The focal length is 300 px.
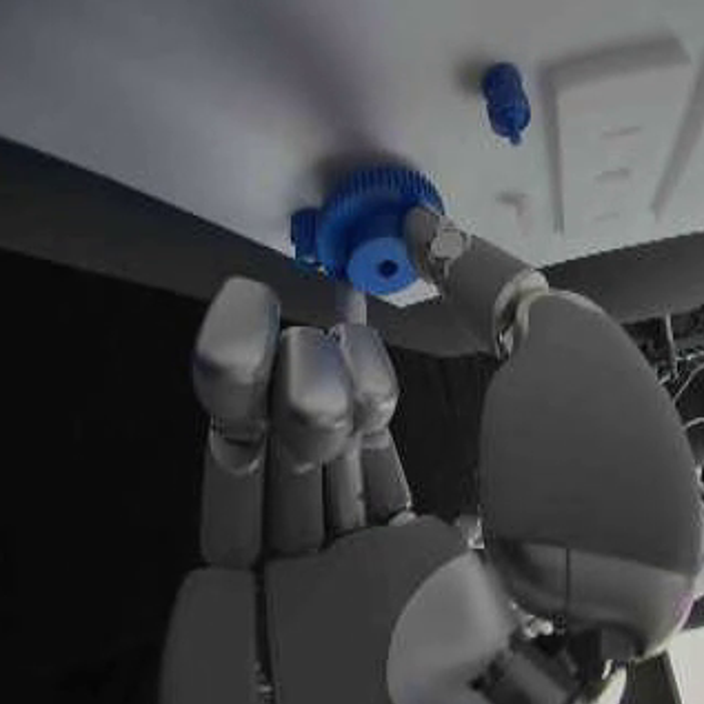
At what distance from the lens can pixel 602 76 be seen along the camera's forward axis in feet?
0.182

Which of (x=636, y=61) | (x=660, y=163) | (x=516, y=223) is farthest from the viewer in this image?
(x=516, y=223)

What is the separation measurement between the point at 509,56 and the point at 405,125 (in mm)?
43

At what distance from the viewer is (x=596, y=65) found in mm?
56

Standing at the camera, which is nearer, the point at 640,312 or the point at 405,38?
the point at 405,38

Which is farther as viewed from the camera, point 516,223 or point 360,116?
point 516,223

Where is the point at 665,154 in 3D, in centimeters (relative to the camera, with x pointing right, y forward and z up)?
(13.6, 7.3, 7.4)

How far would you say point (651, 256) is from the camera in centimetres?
17.9

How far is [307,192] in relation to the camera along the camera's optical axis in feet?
0.444

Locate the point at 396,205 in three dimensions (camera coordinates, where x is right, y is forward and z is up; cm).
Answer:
(1.7, 11.9, 4.9)

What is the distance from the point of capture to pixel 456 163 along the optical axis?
0.377 ft

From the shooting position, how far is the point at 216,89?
0.082 metres

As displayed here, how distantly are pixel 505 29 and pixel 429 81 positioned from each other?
0.028m

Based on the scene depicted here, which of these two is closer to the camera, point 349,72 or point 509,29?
point 509,29

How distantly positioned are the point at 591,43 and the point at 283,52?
94 mm

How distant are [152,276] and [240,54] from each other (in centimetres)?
19.8

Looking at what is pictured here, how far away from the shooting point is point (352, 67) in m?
0.077

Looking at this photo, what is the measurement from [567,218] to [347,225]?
123 millimetres

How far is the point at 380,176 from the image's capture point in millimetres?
116

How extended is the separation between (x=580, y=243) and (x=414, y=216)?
15.0cm

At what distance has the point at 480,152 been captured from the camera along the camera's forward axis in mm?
107

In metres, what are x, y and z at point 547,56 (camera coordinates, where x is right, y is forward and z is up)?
(0.056, 0.061, 0.075)

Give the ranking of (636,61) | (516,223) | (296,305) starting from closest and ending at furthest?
(636,61) → (516,223) → (296,305)
